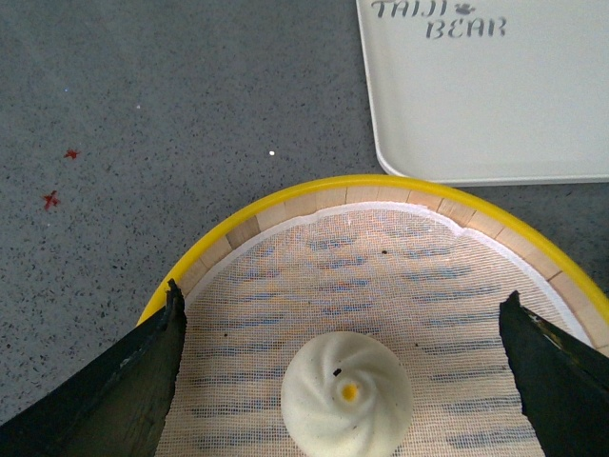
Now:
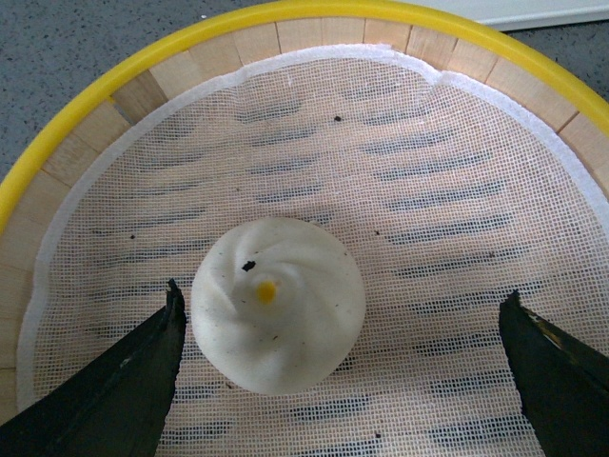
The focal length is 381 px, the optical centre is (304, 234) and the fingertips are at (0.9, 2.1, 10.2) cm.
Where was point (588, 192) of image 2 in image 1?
[572, 327]
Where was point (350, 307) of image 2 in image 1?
[405, 406]
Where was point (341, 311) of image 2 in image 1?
[399, 409]
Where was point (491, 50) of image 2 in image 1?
[500, 221]
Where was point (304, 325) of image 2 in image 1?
[375, 418]
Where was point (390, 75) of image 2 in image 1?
[425, 224]
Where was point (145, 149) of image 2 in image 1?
[238, 266]
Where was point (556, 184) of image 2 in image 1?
[549, 317]
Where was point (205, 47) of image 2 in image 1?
[295, 200]
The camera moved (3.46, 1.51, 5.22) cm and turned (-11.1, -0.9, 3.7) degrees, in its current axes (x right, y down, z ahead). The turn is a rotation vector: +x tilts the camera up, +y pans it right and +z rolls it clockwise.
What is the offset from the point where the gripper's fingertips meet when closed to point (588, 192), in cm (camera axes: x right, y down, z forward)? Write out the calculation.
Same point in image 1: (572, 327)
Lens distortion: small
With the camera's turn undone = (572, 327) rotated by (11.1, 0.9, -3.7) degrees = (578, 235)
Disparity in y = 235 - 192 = 43 px
Pixels from centre = 235 - 234 = 1 px
Depth = (focal length * move down - pixels from centre * move ahead) / disparity = (381 * 1.51 - 1 * 5.22) / 43 = (575.31 - 5.22) / 43 = 570.09 / 43 = 13.3 cm
Right of the camera ~ 10.1 cm
Down from the camera ~ -1.5 cm
Offset = (right, down, depth) - fingertips = (10.1, -1.5, 13.3) - (0.9, 2.1, 10.2) = (9.2, -3.6, 3.1) cm
Between the fingers? no
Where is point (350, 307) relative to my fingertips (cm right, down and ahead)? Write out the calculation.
Same point in image 1: (405, 406)
Lens distortion: small
With the camera's turn undone = (405, 406) rotated by (11.1, 0.9, -3.7) degrees = (413, 317)
Disparity in x = 413 - 350 = 63 px
Pixels from centre = 413 - 304 = 109 px
Depth = (focal length * move right - pixels from centre * move ahead) / disparity = (381 * 3.46 - 109 * 5.22) / 63 = (1318.26 - 568.98) / 63 = 749.28 / 63 = 11.9 cm
Right of the camera = (x - centre x) * depth / focal length = (350 - 304) * 11.9 / 381 = 1.4 cm
Down from the camera = (y - centre y) * depth / focal length = (307 - 234) * 11.9 / 381 = 2.3 cm
Offset = (right, down, depth) - fingertips = (1.4, 2.3, 11.9) - (0.9, 2.1, 10.2) = (0.5, 0.2, 1.7) cm
Between the fingers? maybe
